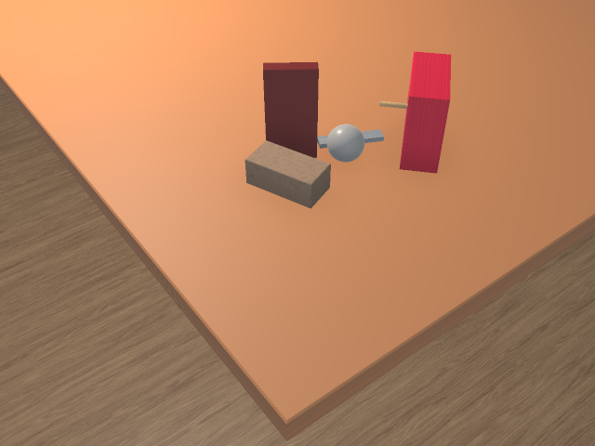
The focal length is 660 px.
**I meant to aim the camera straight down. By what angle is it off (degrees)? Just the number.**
47

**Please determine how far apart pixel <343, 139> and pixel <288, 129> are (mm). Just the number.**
62

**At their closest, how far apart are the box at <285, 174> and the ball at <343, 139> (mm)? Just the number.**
34

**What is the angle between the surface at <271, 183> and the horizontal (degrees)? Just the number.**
90

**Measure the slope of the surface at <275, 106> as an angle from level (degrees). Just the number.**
90

